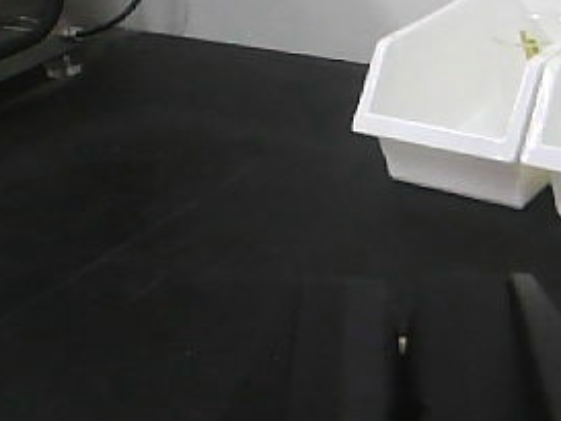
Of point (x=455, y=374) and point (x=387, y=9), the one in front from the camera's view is point (x=455, y=374).
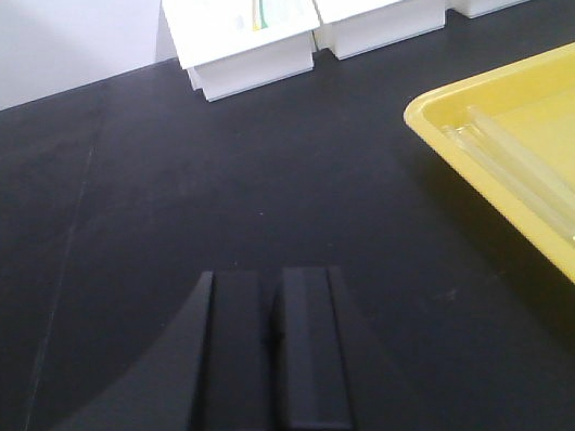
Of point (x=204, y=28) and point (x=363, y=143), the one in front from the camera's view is point (x=363, y=143).
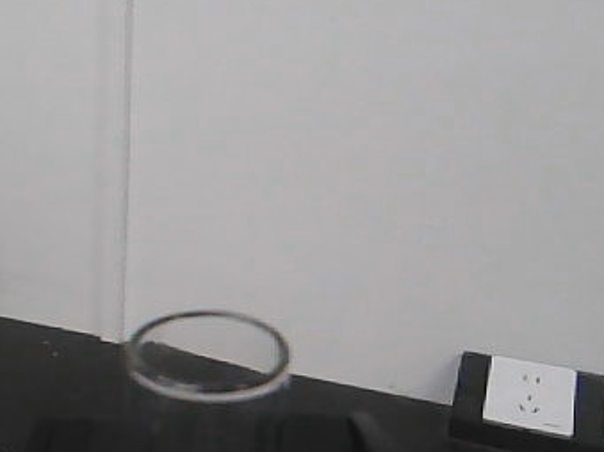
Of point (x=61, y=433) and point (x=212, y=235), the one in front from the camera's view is point (x=61, y=433).
